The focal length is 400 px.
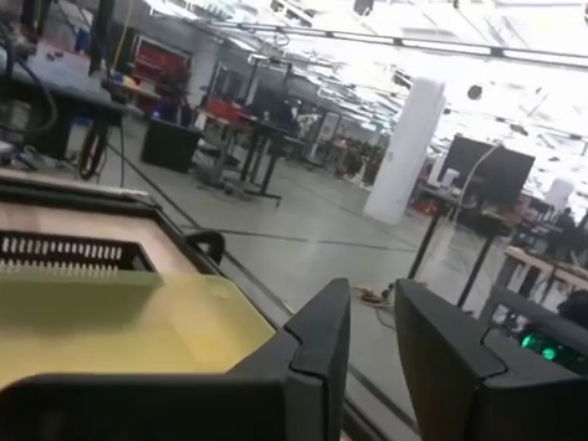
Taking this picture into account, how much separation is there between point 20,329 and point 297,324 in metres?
0.408

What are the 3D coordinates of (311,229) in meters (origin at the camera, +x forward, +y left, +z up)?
(4.467, -0.201, -0.097)

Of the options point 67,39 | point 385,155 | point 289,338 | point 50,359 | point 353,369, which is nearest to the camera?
point 289,338

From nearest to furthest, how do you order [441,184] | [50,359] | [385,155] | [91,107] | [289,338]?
1. [289,338]
2. [50,359]
3. [91,107]
4. [441,184]
5. [385,155]

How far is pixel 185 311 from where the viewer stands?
473mm

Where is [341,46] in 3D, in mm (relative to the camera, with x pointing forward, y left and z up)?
(4895, -582, 2120)

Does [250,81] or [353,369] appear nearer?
[353,369]

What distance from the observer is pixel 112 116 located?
1.168 meters

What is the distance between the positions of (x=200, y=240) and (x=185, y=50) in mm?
4853

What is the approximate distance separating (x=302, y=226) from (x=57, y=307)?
13.203 ft

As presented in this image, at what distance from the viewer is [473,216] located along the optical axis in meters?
2.932

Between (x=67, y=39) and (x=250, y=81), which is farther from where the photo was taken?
(x=250, y=81)

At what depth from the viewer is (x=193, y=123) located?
5045mm

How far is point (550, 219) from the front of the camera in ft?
9.594

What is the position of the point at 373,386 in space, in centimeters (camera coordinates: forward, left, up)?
(217.5, -43.8, -91.5)

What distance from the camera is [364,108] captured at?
4.859 m

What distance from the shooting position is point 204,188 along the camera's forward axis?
4630 mm

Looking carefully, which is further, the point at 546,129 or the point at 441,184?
the point at 546,129

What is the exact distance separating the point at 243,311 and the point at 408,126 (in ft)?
14.488

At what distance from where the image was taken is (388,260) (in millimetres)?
4322

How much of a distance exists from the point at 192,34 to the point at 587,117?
14.408ft

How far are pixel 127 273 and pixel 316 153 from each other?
15.860 ft

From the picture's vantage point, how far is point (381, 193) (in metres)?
4.707
